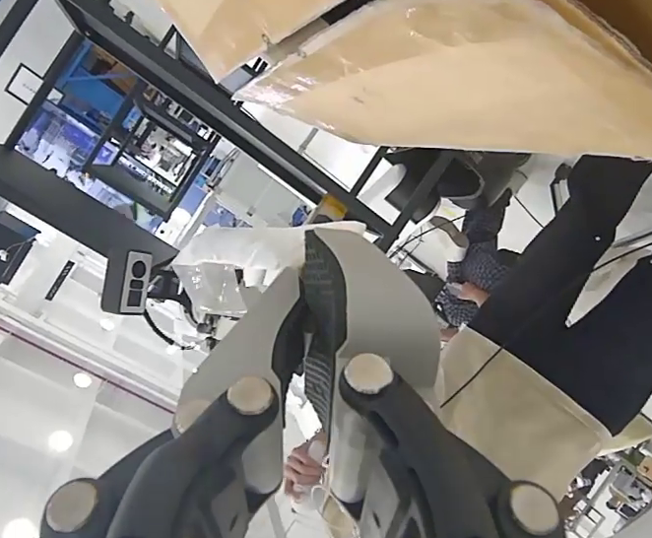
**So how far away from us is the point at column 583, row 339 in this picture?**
82.9cm.

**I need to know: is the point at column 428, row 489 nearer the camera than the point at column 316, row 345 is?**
yes

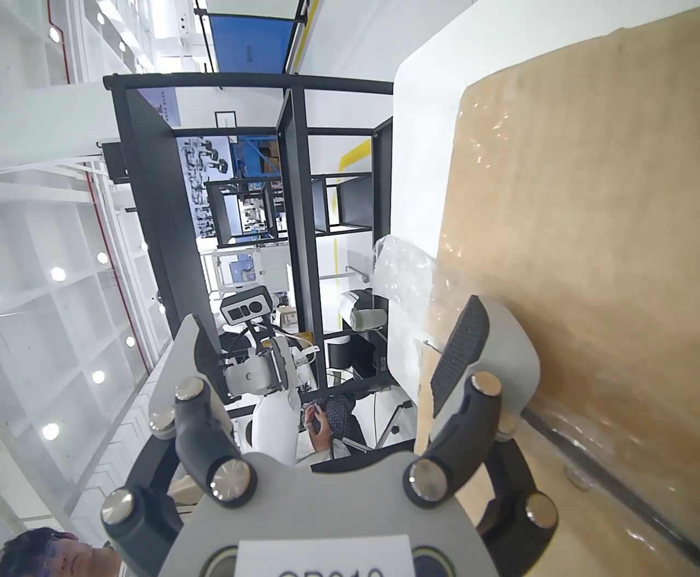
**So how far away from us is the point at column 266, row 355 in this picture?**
33.3cm.

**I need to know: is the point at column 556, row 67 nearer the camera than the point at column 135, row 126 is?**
yes

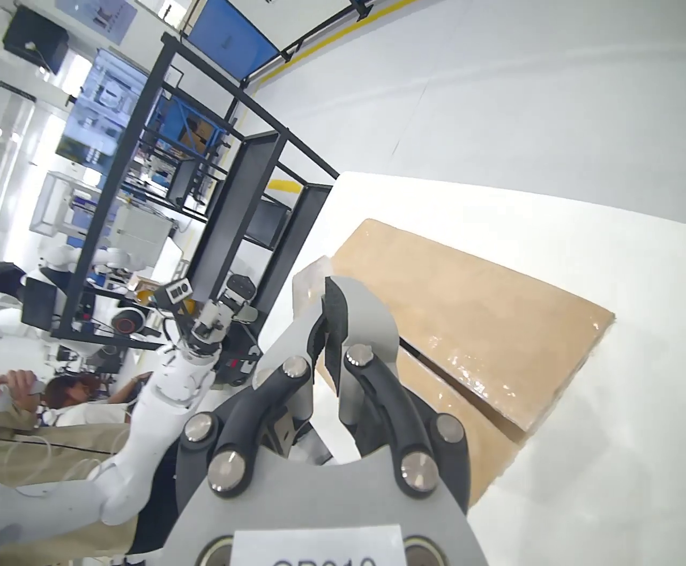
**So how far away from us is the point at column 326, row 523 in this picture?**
5.0cm.

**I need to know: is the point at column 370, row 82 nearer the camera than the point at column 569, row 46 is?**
no

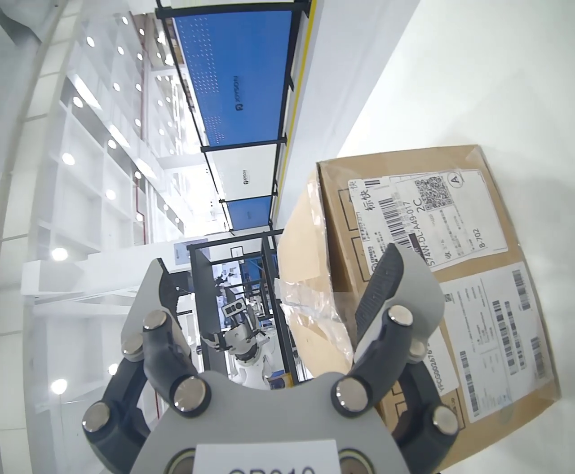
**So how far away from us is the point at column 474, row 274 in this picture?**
15.3cm.

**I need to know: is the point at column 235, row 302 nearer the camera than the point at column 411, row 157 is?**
no

